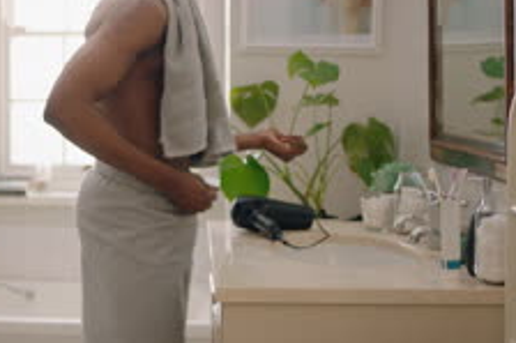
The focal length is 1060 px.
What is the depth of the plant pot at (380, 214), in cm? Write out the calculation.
Opposite edges: (378, 194), (378, 231)
Physical span ≈ 9.5 cm
Span in the image = 231 − 194 = 37 px
Depth = focal length × physical span / span in the image = 1060 × 9.5 / 37 = 272.2 cm
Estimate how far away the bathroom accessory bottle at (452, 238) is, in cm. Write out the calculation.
Opposite edges: (451, 198), (449, 270)
Physical span ≈ 13.6 cm
Span in the image = √((451 − 449)² + (270 − 198)²) = 72 px
Depth = focal length × physical span / span in the image = 1060 × 13.6 / 72 = 200.2 cm
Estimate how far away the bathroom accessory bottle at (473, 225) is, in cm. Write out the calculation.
Opposite edges: (491, 179), (466, 270)
Physical span ≈ 17.0 cm
Span in the image = √((491 − 466)² + (270 − 179)²) = 94 px
Depth = focal length × physical span / span in the image = 1060 × 17.0 / 94 = 191.7 cm
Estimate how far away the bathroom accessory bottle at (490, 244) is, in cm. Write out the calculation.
Opposite edges: (493, 214), (492, 284)
Physical span ≈ 12.0 cm
Span in the image = √((493 − 492)² + (284 − 214)²) = 70 px
Depth = focal length × physical span / span in the image = 1060 × 12.0 / 70 = 181.7 cm
